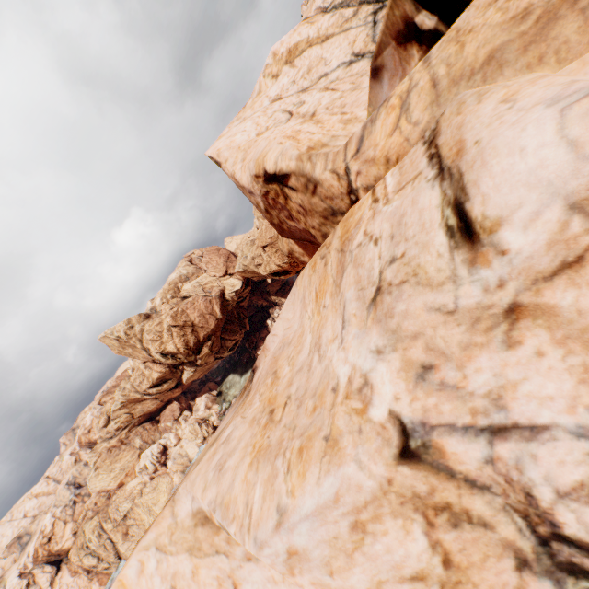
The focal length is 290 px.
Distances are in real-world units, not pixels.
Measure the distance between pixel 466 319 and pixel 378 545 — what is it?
393 centimetres

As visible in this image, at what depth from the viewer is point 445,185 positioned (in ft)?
15.7

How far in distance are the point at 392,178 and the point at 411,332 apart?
13.6 ft

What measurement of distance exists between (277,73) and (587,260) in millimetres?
19611

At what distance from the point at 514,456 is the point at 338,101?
1430 cm

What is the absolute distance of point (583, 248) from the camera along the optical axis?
3.31m

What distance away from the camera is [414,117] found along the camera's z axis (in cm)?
688

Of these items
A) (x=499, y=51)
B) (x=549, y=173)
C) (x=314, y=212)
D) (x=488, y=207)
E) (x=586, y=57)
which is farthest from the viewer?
(x=314, y=212)

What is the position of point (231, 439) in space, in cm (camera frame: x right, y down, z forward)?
(-177, 408, 829)

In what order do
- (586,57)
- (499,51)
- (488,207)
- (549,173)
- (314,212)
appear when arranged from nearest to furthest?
(549,173) < (488,207) < (586,57) < (499,51) < (314,212)

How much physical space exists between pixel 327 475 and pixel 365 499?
0.73 metres

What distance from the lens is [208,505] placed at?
7191 mm

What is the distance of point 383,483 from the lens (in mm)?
4785

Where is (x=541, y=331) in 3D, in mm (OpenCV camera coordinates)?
(3145, 474, 3748)

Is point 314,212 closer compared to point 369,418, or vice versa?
point 369,418

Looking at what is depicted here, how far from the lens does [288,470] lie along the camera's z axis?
5840 mm

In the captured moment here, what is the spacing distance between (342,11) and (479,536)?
73.8 feet

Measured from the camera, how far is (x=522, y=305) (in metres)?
3.83

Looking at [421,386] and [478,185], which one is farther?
[421,386]

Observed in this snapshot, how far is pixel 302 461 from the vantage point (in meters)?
5.70

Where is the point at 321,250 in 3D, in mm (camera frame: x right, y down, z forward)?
(923, -1487, 10016)

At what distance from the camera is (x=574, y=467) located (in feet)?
12.2

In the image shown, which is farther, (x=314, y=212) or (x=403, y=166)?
(x=314, y=212)
